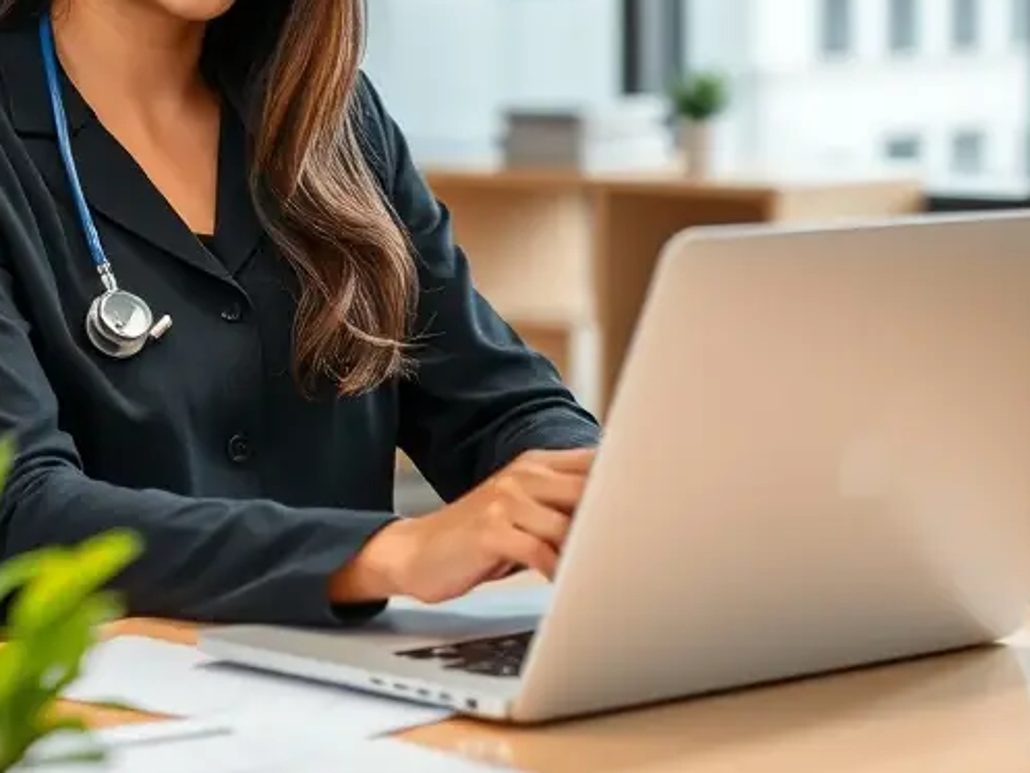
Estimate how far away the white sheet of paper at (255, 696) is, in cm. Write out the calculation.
Edge pixels: (94, 650), (428, 725)
True size ≈ 17.9 cm
Size in the image = sqrt((428 - 94)^2 + (725 - 650)^2) = 342 px
Focal length ≈ 2860 px
Depth = focal length * true size / size in the image = 2860 * 17.9 / 342 = 149.7 cm
